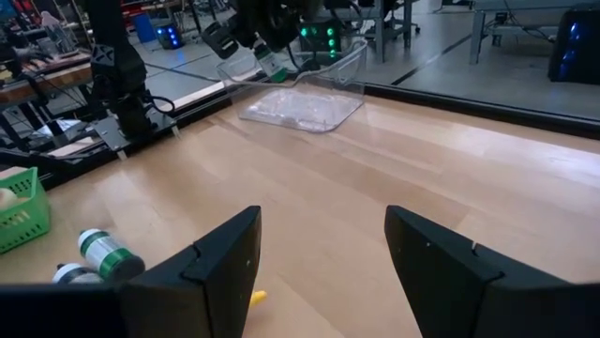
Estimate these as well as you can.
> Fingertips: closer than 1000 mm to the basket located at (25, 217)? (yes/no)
Yes
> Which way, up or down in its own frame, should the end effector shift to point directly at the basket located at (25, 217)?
Down
